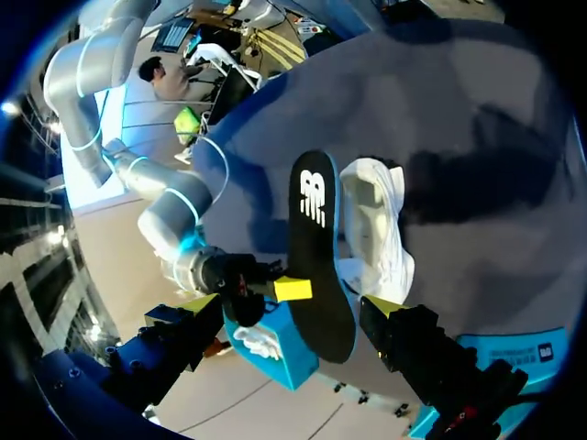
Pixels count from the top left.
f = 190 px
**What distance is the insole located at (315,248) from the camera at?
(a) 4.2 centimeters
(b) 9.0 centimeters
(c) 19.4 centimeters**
c

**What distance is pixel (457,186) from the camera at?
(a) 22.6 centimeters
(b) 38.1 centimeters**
a

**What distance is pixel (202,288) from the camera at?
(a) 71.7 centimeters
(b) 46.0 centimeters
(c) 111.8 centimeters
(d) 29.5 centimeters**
d

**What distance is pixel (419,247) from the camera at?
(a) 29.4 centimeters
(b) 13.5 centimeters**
a

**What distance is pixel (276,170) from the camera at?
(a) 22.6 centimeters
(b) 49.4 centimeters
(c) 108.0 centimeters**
b

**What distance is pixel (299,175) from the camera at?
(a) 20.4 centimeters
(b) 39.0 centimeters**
a

